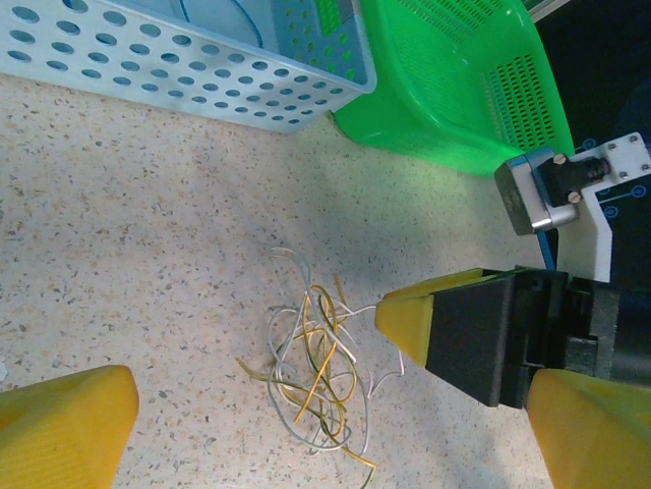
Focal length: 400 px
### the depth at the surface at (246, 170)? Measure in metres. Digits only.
0.283

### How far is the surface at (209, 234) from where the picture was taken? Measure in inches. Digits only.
9.9

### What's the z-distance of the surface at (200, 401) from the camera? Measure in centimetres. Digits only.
22.1

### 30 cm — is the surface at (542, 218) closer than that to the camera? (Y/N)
Y

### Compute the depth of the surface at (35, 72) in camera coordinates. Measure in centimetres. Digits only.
19.7

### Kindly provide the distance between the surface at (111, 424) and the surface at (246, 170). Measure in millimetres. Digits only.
218

